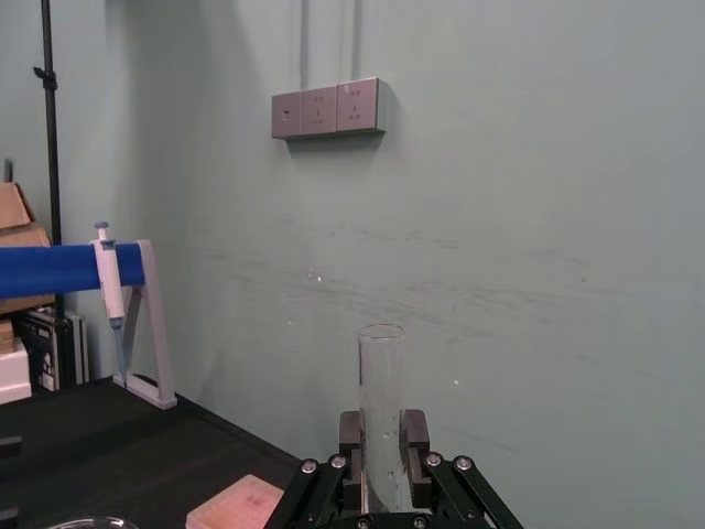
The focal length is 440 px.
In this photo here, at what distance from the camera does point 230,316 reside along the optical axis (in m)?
1.12

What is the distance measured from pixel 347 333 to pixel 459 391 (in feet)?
0.84

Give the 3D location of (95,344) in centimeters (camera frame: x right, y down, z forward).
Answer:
(-100.8, 28.1, 165.9)

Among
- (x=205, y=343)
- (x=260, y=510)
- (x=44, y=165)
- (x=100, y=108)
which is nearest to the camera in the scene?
(x=260, y=510)

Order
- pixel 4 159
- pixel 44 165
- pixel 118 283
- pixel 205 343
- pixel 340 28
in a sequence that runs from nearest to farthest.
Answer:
pixel 118 283 < pixel 340 28 < pixel 205 343 < pixel 44 165 < pixel 4 159

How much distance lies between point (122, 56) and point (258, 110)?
0.67 metres

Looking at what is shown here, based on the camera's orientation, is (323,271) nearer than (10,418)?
No

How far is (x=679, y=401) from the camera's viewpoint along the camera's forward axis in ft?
1.85

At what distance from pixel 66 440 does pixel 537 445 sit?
705 millimetres

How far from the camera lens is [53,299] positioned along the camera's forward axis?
167.8 centimetres

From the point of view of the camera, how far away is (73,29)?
150.0 centimetres

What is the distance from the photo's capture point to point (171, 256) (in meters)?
1.26

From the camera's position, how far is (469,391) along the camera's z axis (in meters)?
0.74

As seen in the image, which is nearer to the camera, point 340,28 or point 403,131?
point 403,131

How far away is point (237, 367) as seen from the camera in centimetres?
112.9

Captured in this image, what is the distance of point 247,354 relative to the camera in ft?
3.60

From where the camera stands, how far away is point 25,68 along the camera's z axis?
1811mm

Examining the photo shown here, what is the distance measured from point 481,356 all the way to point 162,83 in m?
1.12

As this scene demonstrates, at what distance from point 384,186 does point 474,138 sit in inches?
7.29

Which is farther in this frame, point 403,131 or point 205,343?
point 205,343

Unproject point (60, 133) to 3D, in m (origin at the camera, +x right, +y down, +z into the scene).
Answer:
(-1.141, -0.529, 1.651)

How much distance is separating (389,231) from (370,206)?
64 millimetres

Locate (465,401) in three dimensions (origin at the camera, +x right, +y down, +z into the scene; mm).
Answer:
(188, 226, 751)
